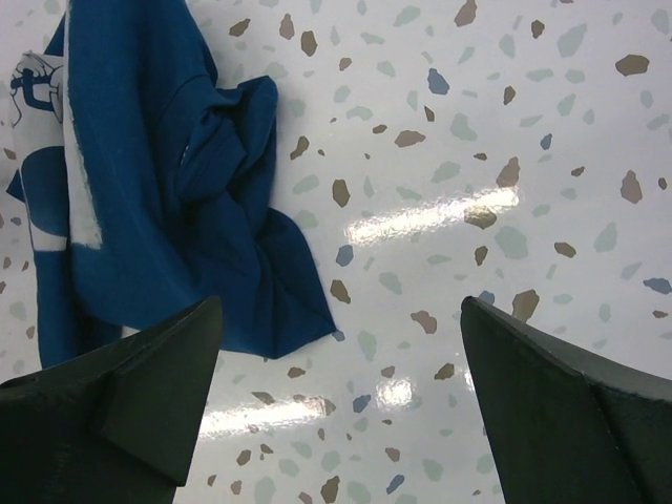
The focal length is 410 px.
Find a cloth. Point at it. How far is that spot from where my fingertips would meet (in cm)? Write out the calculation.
Where the fingertips would meet: pixel (340, 308), depth ≈ 14.9 cm
Cloth: pixel (143, 184), depth ≈ 23.2 cm
Forward = object depth − fingertip depth = 23.2 − 14.9 = 8.3 cm
Right of the fingertips ≈ -11.2 cm
Down from the fingertips ≈ -6.0 cm
Total distance = √(forward² + right² + down²) = √(8.3² + (-11.2)² + (-6.0)²) = 15.2 cm
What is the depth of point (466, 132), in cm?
28.3
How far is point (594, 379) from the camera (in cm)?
7.5
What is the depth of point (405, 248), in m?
0.287
